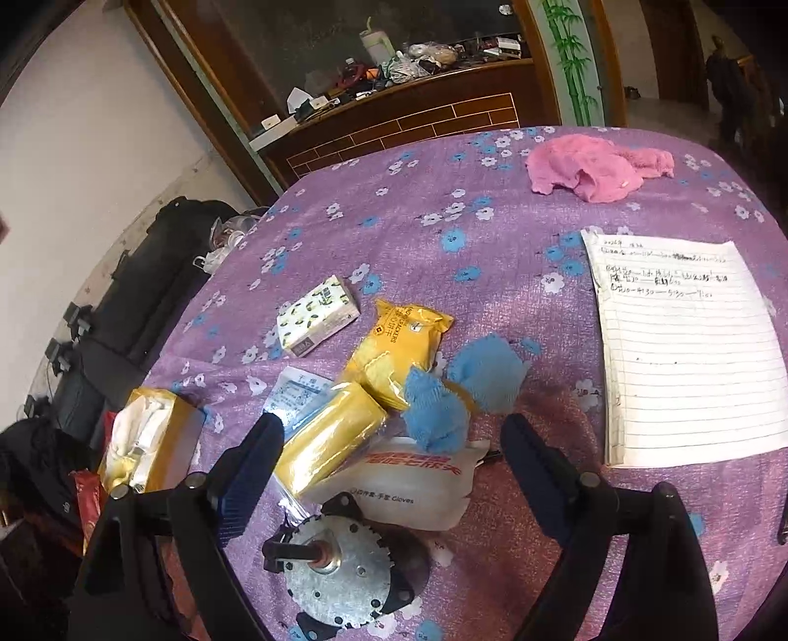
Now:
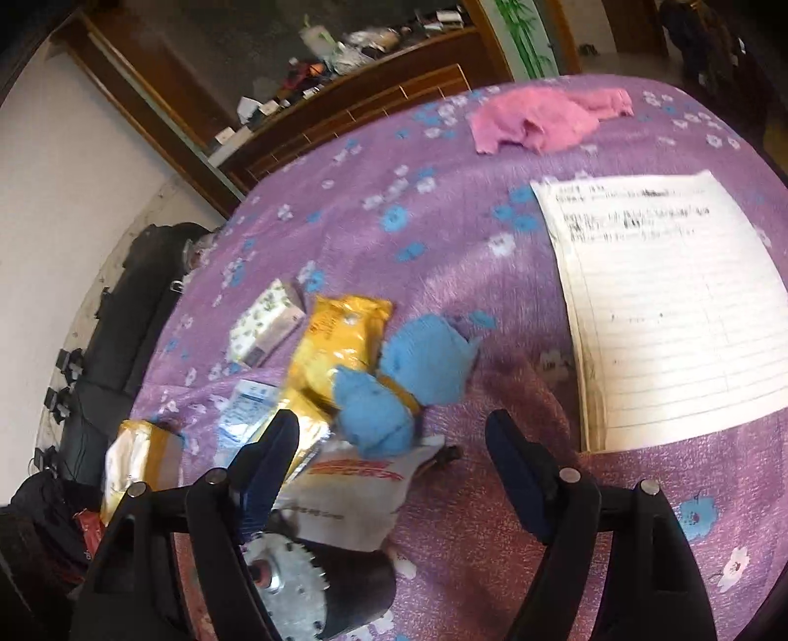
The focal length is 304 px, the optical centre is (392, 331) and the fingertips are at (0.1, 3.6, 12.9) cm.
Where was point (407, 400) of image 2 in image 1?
[470, 406]
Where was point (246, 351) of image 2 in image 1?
[296, 339]
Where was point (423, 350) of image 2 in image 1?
[490, 365]
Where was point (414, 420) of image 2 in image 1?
[468, 424]
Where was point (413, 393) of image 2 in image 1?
[476, 400]
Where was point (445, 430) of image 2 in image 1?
[491, 436]
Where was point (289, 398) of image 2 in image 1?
[350, 390]
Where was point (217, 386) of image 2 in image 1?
[258, 368]
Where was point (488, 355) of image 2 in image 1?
[535, 377]
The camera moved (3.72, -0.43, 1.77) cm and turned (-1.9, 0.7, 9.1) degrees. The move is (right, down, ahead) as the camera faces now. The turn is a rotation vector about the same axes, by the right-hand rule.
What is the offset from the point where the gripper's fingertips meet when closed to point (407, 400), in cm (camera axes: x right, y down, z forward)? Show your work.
Same point in image 1: (470, 406)
Lens distortion: small
Corrected for the turn = (470, 406) rotated by (1.9, -0.7, -9.1) degrees = (476, 382)
Shift in x = 476 − 407 = 69 px
Pixels from centre = 476 − 392 = 84 px
Depth = (focal length × move right − pixels from centre × move ahead) / shift = (304 × 3.72 − 84 × 1.77) / 69 = (1130.88 − 148.68) / 69 = 982.2 / 69 = 14.2 cm
Right of the camera = (x − centre x) × depth / focal length = (407 − 392) × 14.2 / 304 = 0.7 cm
Down from the camera = (y − centre y) × depth / focal length = (400 − 331) × 14.2 / 304 = 3.2 cm
Offset = (right, down, depth) − fingertips = (0.7, 3.2, 14.2) − (0.1, 3.6, 12.9) = (0.6, -0.4, 1.3) cm
Would closing now pinch that exact spot? maybe
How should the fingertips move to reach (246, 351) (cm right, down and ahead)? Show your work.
Same point in image 1: (296, 339)
Lens distortion: too large to triangulate
Depth ≈ 22.9 cm
Right of the camera ≈ -12.0 cm
Down from the camera ≈ 1.6 cm
Offset = (right, down, depth) − fingertips = (-12.0, 1.6, 22.9) − (0.1, 3.6, 12.9) = (-12.1, -2.0, 10.0) cm
Would closing now pinch that exact spot? no
